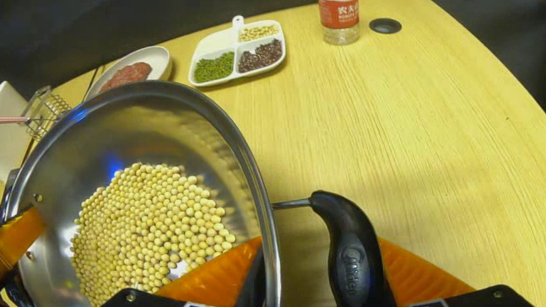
Q: Compared with the soybeans seen at column 153, row 232, is the point at column 121, row 61 closer to the camera?
A: no
Q: Compared with the pot seen at column 139, row 129, is the point at column 106, row 78 closer to the camera?
A: no
Q: Compared with the point at column 129, row 230, is the point at column 497, row 61 closer to the camera?
A: no
Q: Compared with the point at column 423, row 180, is the point at column 348, row 263 closer to the camera?
A: yes
